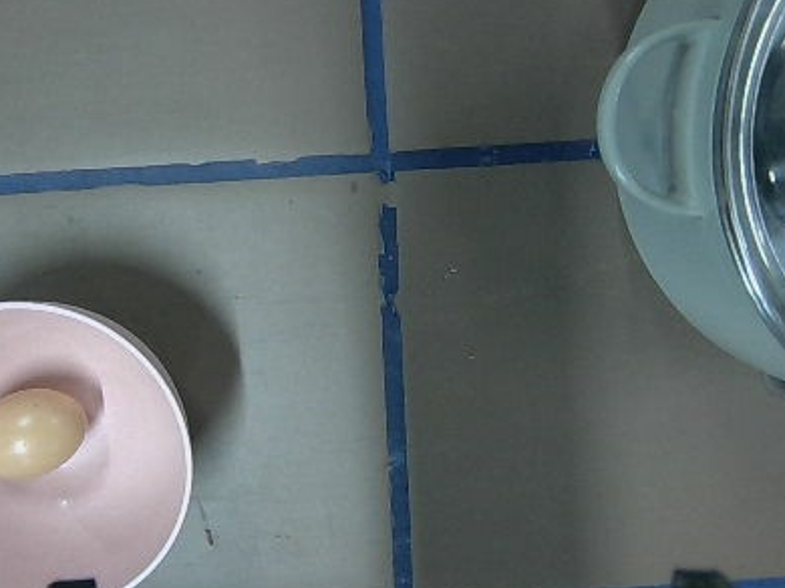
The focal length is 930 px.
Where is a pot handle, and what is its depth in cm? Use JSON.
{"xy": [637, 131], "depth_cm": 37.3}
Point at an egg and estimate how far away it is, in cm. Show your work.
Position in the image: (29, 433)
Endpoints: (8, 395), (46, 472)
Span in pixels = √((46 - 8)² + (472 - 395)²) = 86 px
True span ≈ 4.2 cm
Distance = focal length · true span / span in pixels = 930 · 4.2 / 86 = 45.4 cm
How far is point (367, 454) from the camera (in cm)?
49.0
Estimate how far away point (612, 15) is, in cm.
45.2
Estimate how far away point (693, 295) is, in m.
0.395
